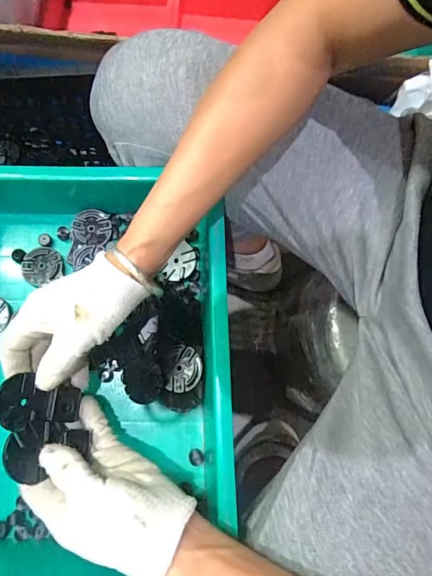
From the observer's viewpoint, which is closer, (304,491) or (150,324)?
(304,491)

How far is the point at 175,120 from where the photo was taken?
0.337 metres

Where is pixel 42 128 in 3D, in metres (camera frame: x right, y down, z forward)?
(-0.258, -0.238, 0.564)

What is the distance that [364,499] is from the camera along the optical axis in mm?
352

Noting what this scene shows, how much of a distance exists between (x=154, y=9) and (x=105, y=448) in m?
0.885

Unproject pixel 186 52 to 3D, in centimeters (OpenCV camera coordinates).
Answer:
(-2.6, -19.6, 32.6)

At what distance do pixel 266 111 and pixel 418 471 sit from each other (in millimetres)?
304

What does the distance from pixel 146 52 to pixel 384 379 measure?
1.179ft

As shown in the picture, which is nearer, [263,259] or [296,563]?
[296,563]

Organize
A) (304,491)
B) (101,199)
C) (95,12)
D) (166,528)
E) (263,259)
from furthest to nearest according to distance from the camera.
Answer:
(95,12) > (263,259) > (101,199) > (304,491) > (166,528)

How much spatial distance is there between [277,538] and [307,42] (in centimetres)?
35.3

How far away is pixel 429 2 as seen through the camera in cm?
24.4

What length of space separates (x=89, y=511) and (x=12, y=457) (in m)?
0.067

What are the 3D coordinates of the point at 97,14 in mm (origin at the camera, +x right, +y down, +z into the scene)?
(-260, -600, 826)

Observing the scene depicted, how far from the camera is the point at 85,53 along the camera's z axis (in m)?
0.574

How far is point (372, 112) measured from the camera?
15.83 inches

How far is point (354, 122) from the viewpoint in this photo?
1.282 feet

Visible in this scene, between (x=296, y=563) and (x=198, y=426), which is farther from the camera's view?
(x=198, y=426)

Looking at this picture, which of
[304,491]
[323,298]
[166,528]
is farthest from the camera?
[323,298]

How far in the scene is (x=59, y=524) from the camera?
284mm

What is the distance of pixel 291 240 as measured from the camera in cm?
43.8

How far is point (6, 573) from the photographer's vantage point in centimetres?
30.8

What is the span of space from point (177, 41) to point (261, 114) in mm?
109
